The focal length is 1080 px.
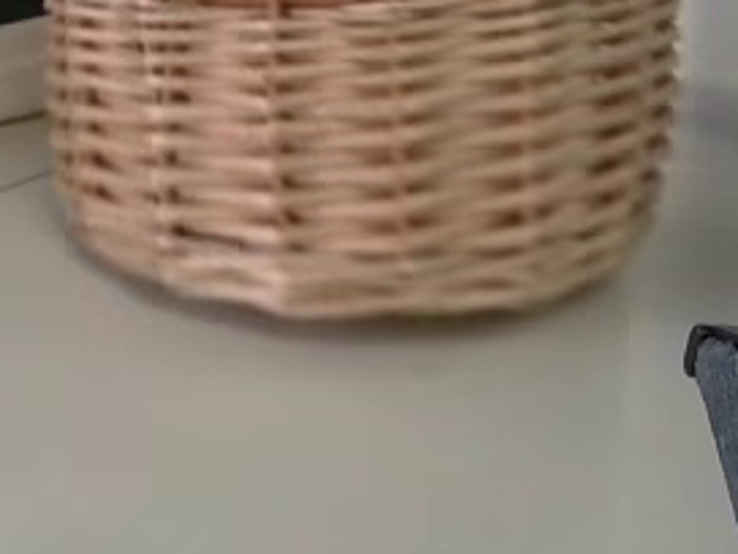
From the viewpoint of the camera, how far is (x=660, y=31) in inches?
12.14

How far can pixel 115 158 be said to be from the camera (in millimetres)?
301

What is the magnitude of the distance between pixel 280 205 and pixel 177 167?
0.031 m

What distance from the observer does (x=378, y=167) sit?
280 millimetres

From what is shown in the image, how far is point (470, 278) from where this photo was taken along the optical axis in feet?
0.981

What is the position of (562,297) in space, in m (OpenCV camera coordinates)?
(0.057, 0.006, 0.331)

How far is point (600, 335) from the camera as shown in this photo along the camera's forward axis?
313mm

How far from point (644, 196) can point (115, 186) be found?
0.158m

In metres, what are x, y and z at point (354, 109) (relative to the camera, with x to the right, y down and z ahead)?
(-0.004, -0.042, 0.272)

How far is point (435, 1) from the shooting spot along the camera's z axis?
0.265 metres

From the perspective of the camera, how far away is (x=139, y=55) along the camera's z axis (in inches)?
11.02

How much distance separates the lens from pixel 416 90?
27.3 centimetres

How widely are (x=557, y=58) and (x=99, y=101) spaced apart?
0.125 m

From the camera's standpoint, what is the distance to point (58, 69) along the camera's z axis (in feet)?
1.017

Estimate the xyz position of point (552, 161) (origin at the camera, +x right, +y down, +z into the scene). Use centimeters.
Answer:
(4.8, -3.1, 29.5)
